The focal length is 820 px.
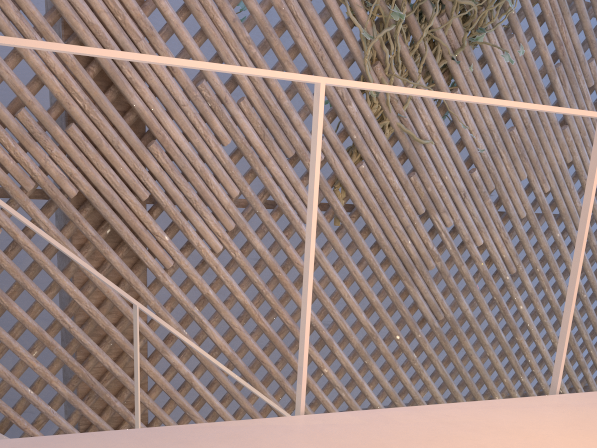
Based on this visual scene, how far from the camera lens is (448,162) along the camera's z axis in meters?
3.32

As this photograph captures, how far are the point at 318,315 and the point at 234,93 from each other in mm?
1635

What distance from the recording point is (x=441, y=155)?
3304 millimetres

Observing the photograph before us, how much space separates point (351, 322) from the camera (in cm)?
481

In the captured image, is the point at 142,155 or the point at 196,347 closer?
the point at 196,347

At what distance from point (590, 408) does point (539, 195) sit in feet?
7.33

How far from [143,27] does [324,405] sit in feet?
4.44

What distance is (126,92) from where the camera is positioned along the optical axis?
258 centimetres

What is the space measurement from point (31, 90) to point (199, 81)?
0.50 meters

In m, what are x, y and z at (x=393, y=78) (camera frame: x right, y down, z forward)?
(0.32, -0.45, 3.12)

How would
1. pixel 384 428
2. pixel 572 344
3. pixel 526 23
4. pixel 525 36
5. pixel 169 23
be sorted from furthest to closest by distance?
pixel 526 23
pixel 572 344
pixel 525 36
pixel 169 23
pixel 384 428

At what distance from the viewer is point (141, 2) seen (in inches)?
106

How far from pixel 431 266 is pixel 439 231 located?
0.43ft

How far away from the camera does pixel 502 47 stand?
3.44 metres

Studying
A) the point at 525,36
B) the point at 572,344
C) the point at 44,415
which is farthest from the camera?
the point at 572,344

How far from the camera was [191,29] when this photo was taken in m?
4.29

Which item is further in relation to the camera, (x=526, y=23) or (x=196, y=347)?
(x=526, y=23)

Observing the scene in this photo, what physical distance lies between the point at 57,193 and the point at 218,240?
586 mm

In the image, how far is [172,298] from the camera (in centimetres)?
275

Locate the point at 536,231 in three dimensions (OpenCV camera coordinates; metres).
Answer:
(0.98, 0.04, 3.64)

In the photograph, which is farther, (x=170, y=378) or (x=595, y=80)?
(x=595, y=80)

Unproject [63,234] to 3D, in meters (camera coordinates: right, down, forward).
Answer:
(-0.69, 0.03, 2.54)

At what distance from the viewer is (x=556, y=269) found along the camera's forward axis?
12.3ft
